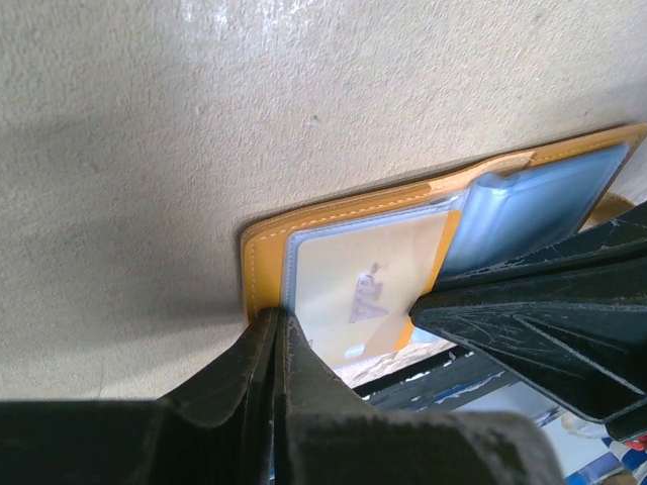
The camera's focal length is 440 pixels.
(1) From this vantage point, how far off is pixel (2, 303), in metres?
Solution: 0.096
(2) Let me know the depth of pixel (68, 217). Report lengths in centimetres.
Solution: 8.8
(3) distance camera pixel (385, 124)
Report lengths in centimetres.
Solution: 11.1
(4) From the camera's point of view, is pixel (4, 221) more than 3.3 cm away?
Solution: yes
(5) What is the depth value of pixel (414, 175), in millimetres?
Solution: 132
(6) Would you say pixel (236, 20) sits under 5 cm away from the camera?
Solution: no
